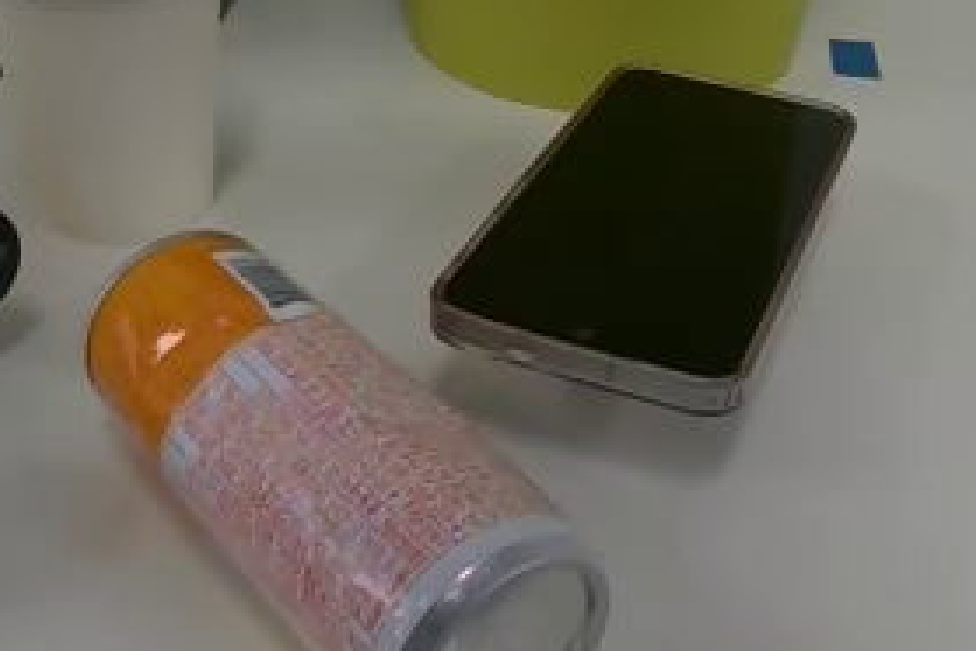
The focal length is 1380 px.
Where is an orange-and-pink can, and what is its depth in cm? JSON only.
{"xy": [393, 537], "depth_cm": 24.9}
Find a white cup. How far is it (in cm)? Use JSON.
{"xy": [110, 47], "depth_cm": 36.7}
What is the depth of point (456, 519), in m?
0.249
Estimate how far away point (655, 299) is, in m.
0.335
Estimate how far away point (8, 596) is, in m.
0.296
